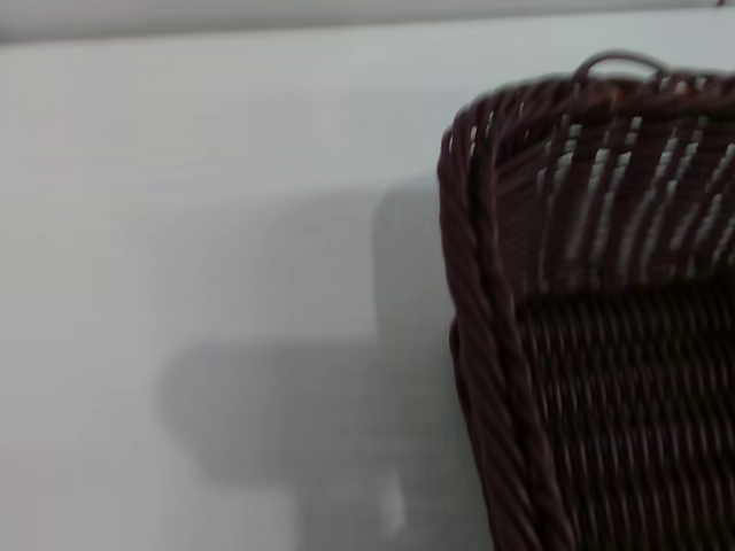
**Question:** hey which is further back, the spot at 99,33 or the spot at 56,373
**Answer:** The spot at 99,33 is the farther one.

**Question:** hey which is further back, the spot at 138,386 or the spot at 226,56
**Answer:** The spot at 226,56 is the farther one.

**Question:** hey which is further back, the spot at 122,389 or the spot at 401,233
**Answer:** The spot at 401,233 is the farther one.

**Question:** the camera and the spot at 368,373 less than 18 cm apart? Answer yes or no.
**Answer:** No

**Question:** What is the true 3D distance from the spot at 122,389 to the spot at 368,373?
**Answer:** Straight line: 10.1 cm.

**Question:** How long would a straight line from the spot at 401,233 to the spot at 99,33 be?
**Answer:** About 19.8 cm, straight-line.

